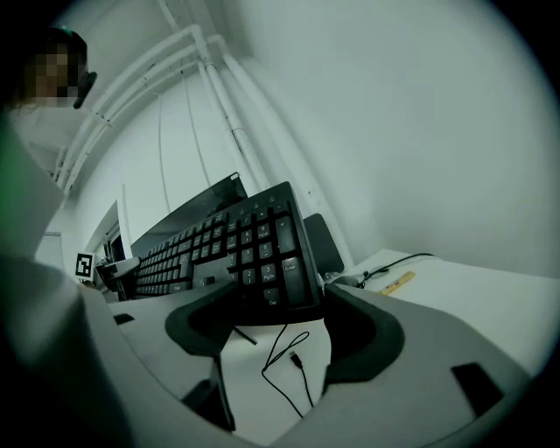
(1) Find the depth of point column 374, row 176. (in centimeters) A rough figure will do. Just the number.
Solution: 46
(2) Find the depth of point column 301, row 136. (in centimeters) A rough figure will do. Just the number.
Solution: 60
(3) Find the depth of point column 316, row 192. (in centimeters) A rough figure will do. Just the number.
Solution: 51
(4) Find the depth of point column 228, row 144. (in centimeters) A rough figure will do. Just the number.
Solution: 56
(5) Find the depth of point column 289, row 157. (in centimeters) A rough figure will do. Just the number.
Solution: 55
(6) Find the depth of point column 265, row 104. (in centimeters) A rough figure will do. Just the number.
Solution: 58
